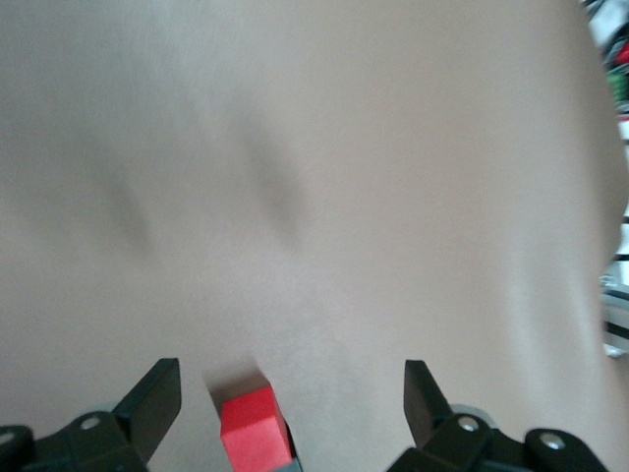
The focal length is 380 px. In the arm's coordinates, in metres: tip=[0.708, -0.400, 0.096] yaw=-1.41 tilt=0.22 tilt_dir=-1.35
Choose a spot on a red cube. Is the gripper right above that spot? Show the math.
Red cube: pixel (254, 435)
Spot straight below the gripper: (271, 322)
Gap right in the image ≈ -0.015 m
Gap up in the image ≈ -0.057 m
Image right, in the arm's axes = (cos(yaw), sin(yaw)) = (cos(-1.41), sin(-1.41)) = (0.160, -0.987)
Image up, in the arm's axes = (-sin(yaw), cos(yaw)) = (0.987, 0.160)
Move = gap right × image right + gap up × image up = -0.015 × (0.160, -0.987) + (-0.057) × (0.987, 0.160) = (-0.059, 0.006) m
Goal = tip + move = (0.708, -0.400) + (-0.059, 0.006) = (0.649, -0.394) m
Length of the move = √((-0.059)² + 0.006²) = 0.059 m
Lined up (within 0.02 m)? 0.059 ≥ 0.02, so no
